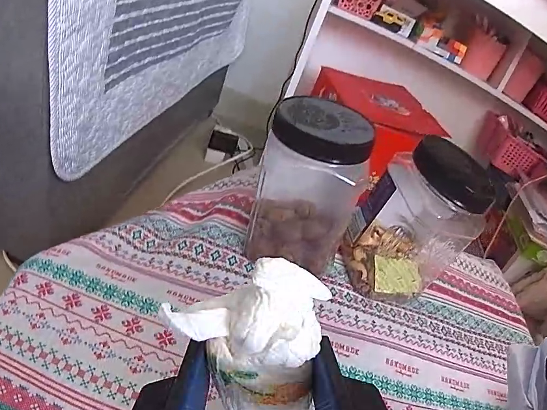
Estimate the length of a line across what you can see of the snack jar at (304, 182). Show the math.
Actual span ≈ 8.8 cm
Edges: (260, 172), (358, 196)
Span in pixels = √((358 - 260)² + (196 - 172)²) = 101 px
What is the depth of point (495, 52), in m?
0.811
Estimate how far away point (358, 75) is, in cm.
107.4
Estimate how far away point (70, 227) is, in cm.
55.6
